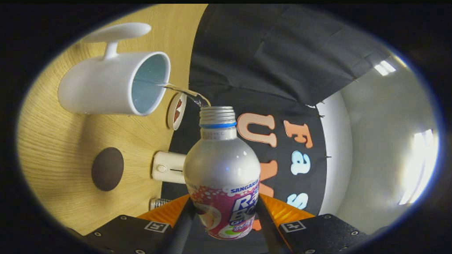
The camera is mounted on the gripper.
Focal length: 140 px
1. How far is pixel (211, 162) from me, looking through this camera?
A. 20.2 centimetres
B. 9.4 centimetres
B
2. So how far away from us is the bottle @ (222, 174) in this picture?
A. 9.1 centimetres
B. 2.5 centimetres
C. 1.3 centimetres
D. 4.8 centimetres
A
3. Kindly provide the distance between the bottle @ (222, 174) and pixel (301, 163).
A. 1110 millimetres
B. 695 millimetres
A
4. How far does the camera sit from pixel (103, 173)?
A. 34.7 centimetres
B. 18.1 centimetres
B
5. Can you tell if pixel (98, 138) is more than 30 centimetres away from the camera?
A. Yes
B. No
B
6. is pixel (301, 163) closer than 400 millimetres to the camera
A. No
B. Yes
A
